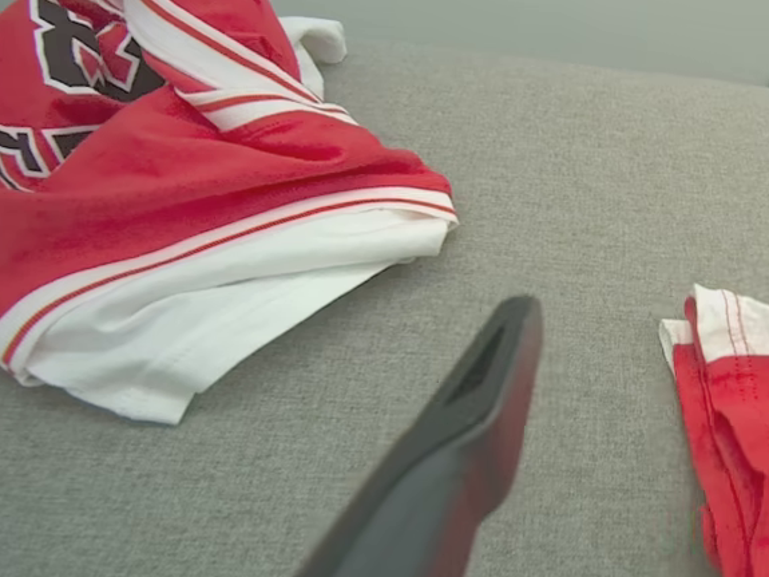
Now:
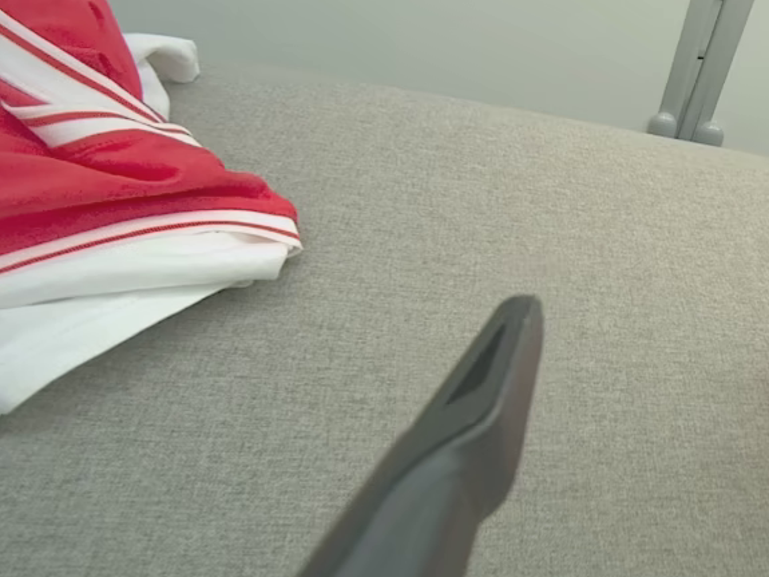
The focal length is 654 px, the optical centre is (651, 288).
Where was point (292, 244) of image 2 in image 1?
[449, 219]
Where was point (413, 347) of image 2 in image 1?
[571, 322]
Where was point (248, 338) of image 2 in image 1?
[413, 314]
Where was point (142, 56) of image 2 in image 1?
[296, 39]
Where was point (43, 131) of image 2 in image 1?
[215, 116]
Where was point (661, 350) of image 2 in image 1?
out of view
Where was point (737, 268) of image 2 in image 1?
out of view
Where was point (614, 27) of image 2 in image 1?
out of view
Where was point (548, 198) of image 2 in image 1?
[690, 163]
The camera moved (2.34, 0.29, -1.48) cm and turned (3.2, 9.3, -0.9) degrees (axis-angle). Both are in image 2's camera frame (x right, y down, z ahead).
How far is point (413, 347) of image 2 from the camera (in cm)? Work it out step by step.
Same point in image 1: (571, 322)
Lens distortion: small
With the camera's turn undone = (571, 322) rotated by (-3.2, -9.3, 0.9) degrees = (459, 358)
Shift in x = 459 - 413 = 46 px
Pixels from centre = 459 - 651 = -192 px
Depth = (focal length · move right - pixels from centre · move ahead) / shift = (654 · 2.34 - (-192) · (-1.48)) / 46 = (1530.36 - 284.16) / 46 = 1246.2 / 46 = 27.1 cm
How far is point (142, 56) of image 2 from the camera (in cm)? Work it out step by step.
Same point in image 1: (296, 39)
Lens distortion: too large to triangulate
Depth by eye ≈ 33.8 cm
